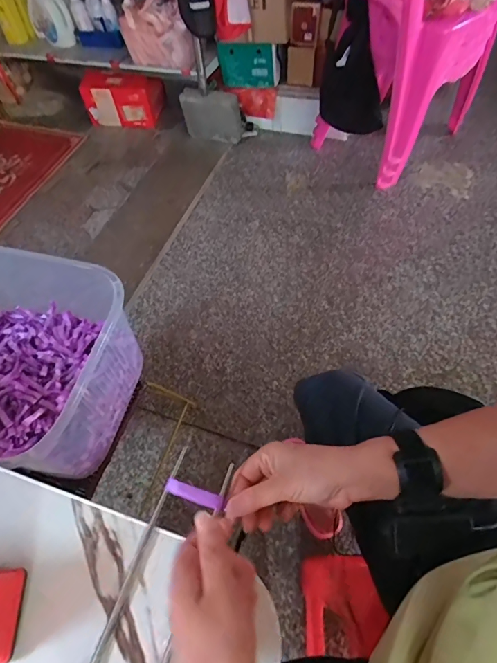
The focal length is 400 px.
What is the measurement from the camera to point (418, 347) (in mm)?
1229

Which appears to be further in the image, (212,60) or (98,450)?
(212,60)

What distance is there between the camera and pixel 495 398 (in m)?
1.103

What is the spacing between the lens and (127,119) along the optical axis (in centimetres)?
211.0

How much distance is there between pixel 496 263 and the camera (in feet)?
4.347

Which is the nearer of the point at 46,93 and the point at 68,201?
the point at 68,201

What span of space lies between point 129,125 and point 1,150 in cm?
67.9

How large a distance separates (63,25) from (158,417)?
211.7 centimetres

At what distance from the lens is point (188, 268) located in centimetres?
151.8

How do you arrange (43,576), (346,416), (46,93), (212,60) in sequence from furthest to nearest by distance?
(46,93), (212,60), (346,416), (43,576)

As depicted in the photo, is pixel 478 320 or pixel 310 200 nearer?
pixel 478 320

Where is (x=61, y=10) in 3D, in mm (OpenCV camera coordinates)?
(-938, -1613, 1990)

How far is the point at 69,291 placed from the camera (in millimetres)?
823

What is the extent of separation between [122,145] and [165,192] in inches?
20.12

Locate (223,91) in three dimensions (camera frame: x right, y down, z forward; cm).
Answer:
(-11.9, -112.9, 186.3)

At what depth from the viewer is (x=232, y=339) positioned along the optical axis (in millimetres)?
1328

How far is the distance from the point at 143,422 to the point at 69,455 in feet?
1.589

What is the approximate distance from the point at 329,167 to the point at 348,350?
1049 mm

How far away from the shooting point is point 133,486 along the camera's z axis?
1.068 metres

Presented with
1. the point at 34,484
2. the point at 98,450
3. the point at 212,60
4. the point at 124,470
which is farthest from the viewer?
the point at 212,60

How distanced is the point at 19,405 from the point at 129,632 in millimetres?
528

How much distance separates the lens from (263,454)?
0.366 m

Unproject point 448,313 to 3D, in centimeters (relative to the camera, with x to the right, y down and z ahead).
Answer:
(65.1, -5.8, 129.1)
